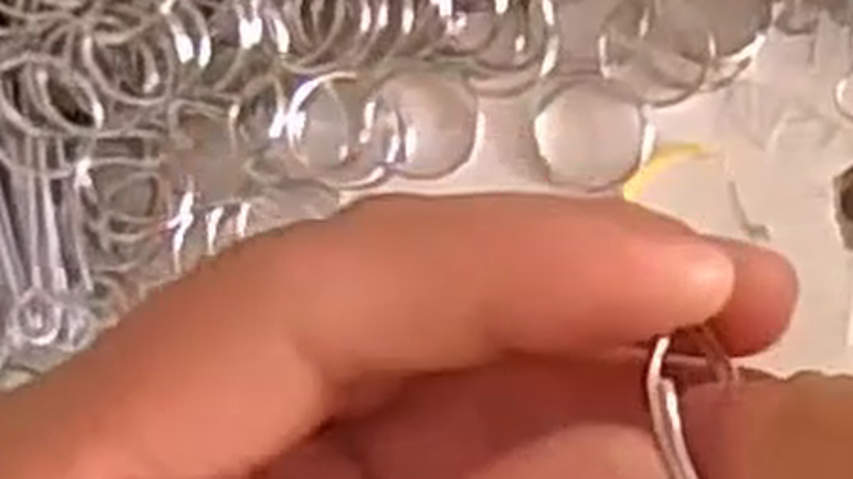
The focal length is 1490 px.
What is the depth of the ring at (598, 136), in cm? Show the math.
Opposite edges: (531, 134), (652, 134)
Real span ≈ 2.5 cm
Apparent span = 652 − 531 = 121 px
Depth = focal length × real span / apparent span = 1490 × 2.5 / 121 = 30.8 cm
